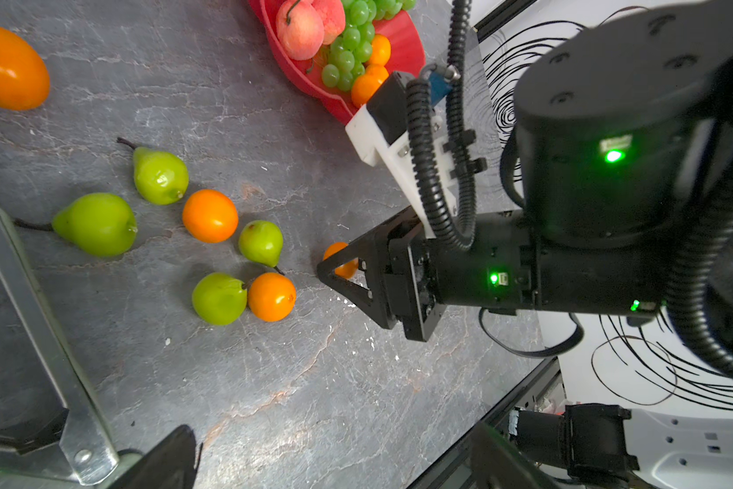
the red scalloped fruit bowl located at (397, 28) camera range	35.7 cm.
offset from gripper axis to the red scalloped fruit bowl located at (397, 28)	Right 7.7 cm and up 16.8 cm.
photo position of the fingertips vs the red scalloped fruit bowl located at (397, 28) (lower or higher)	Lower.
